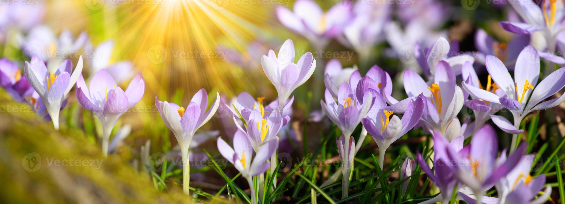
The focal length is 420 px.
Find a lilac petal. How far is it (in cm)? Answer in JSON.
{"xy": [526, 70], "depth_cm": 24.9}
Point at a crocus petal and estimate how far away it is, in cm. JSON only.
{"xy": [519, 27], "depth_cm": 27.8}
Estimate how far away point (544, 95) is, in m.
0.232
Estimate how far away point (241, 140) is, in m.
0.215
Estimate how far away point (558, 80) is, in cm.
23.2
